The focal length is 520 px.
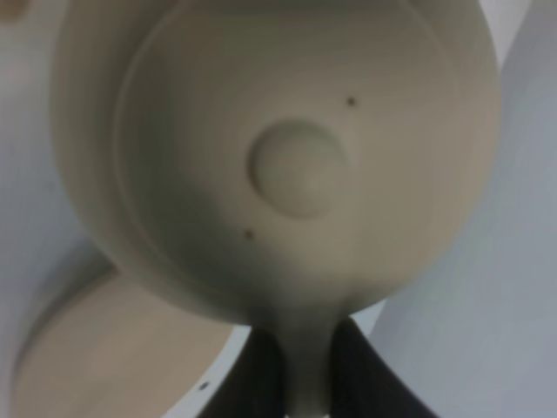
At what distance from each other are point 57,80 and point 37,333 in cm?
9.1

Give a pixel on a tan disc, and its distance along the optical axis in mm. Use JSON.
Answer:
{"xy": [97, 357], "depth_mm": 211}

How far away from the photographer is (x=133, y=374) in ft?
0.77

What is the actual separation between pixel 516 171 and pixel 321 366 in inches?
13.06

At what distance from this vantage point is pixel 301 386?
0.349 feet

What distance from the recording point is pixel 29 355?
0.19 metres

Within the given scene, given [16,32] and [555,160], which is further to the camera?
[555,160]

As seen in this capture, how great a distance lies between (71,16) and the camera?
0.14 meters

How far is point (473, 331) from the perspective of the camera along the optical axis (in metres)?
0.42

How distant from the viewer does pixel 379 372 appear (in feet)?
0.30

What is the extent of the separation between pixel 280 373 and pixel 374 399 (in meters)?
0.02

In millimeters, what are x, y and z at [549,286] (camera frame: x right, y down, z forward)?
(198, 54, 384)

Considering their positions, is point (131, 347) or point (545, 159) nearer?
point (131, 347)

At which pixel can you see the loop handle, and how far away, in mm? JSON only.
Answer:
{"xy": [306, 375], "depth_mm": 106}

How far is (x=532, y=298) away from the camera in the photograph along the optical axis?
15.43 inches

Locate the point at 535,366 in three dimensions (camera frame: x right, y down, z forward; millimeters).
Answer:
(194, 115, 397)

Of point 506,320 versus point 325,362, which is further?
point 506,320

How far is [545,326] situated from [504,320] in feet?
0.09

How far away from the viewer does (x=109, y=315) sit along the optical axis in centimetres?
20.4
